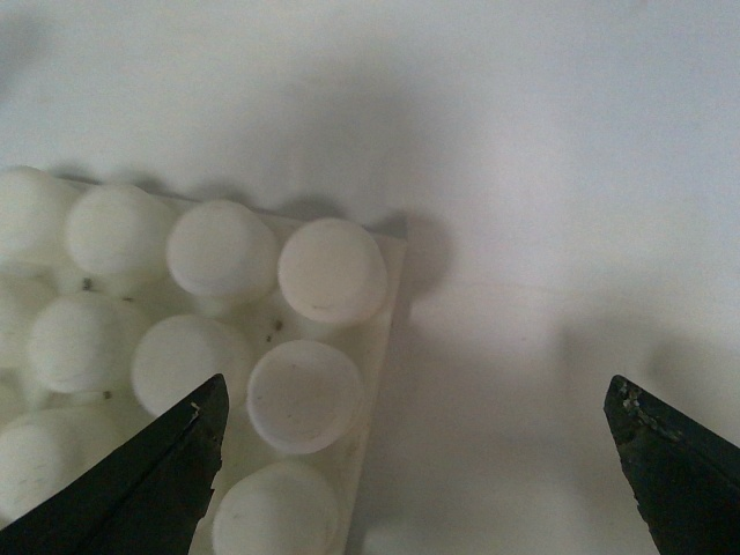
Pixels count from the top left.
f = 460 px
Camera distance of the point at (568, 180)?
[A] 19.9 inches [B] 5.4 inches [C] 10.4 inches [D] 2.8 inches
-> B
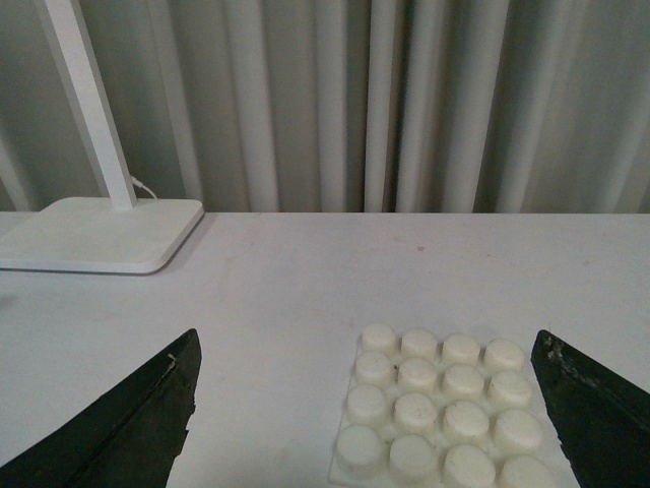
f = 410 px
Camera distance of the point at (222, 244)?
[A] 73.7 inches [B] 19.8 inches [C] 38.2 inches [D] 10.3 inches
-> B
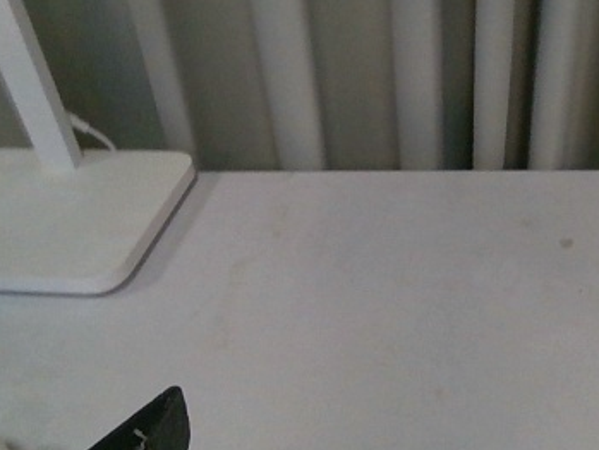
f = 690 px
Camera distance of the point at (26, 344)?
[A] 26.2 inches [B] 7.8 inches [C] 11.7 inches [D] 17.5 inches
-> D
